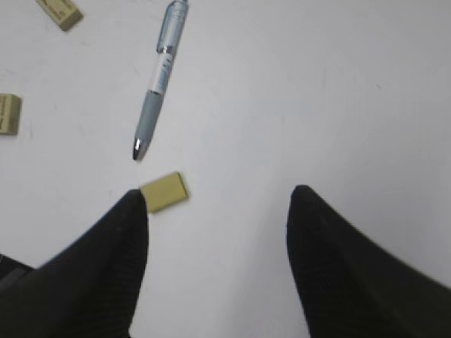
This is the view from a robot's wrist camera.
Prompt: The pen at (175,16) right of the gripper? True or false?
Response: false

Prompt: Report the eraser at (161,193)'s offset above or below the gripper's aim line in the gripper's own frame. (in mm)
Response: 71 mm down

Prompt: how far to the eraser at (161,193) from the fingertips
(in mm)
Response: approximately 150 mm

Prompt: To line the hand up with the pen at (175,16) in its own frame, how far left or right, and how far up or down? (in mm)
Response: 29 mm left and 38 mm up

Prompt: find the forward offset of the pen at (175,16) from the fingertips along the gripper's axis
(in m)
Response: approximately 0.211 m

